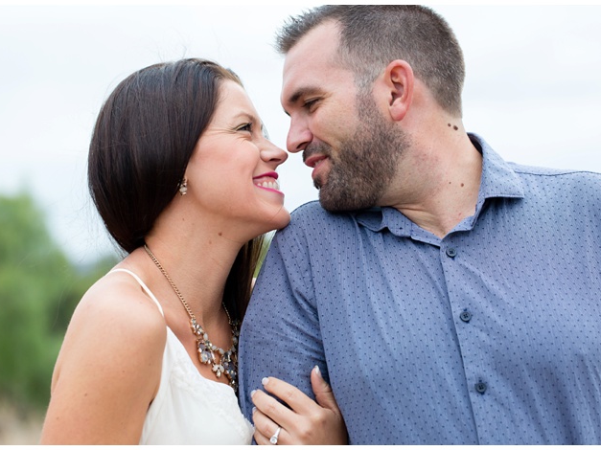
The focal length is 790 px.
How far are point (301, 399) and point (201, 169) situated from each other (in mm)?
797

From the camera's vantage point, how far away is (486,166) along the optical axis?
2639mm

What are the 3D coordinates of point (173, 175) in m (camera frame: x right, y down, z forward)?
(-0.41, -0.16, 2.54)

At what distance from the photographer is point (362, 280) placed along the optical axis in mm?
2438

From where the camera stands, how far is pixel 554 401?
221cm

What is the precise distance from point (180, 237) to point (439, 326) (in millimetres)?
896

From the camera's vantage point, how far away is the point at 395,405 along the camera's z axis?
7.36ft

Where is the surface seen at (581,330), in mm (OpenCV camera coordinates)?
(795, 300, 2245)

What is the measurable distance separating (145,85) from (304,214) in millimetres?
677

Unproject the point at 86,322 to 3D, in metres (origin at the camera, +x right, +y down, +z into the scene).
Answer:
(-0.58, 0.26, 2.13)

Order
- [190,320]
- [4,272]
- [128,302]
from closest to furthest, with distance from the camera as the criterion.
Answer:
[128,302]
[190,320]
[4,272]

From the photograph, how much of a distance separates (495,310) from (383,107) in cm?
84

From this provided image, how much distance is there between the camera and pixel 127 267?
249 cm

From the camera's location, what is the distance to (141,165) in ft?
8.19

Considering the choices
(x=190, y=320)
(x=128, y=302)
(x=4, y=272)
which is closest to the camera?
(x=128, y=302)

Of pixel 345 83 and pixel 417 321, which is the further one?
pixel 345 83

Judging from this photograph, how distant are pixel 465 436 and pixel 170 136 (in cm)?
127

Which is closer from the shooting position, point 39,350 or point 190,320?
point 190,320

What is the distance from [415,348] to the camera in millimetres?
2277

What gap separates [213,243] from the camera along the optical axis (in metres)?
2.64

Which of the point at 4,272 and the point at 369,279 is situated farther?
the point at 4,272

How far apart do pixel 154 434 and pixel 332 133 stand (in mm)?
1148

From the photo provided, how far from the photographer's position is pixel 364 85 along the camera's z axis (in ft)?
9.03
